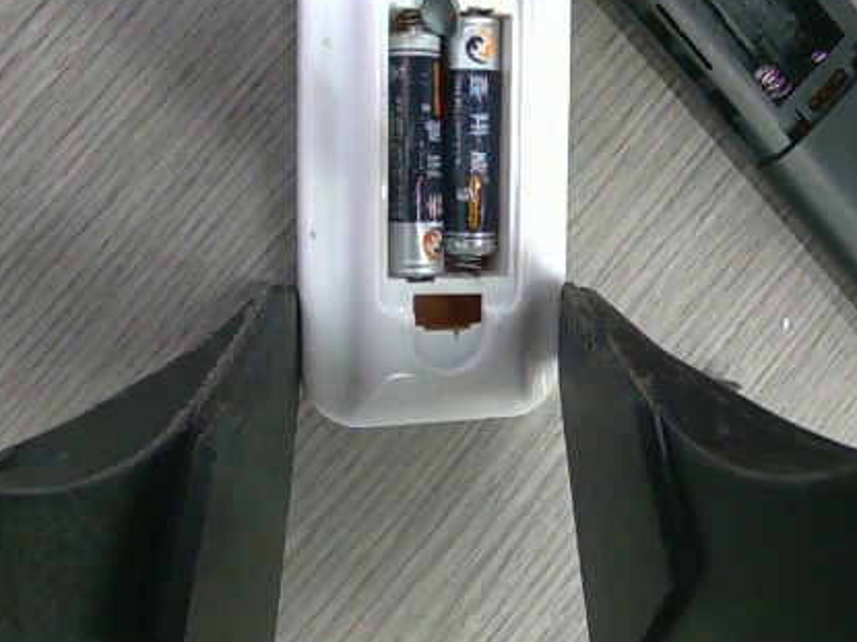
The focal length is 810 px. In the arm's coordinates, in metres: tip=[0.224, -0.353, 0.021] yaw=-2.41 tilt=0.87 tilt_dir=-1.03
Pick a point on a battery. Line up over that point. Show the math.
Battery: at (414, 48)
Where the gripper would land: (431, 305)
Offset right in the image: about -0.005 m
Offset up in the image: about 0.045 m
Image right, in the arm's axes = (cos(yaw), sin(yaw)) = (cos(-2.41), sin(-2.41)) = (-0.744, -0.668)
Image up, in the arm's axes = (-sin(yaw), cos(yaw)) = (0.668, -0.744)
Move = offset right * image right + offset up * image up = -0.005 * (-0.744, -0.668) + 0.045 * (0.668, -0.744) = (0.034, -0.030) m
Target = tip + move = (0.224, -0.353) + (0.034, -0.030) = (0.258, -0.383) m
Length of the move = sqrt(0.034^2 + (-0.030)^2) = 0.045 m
Lined up before moving (within 0.02 m)? 0.045 >= 0.02, so no
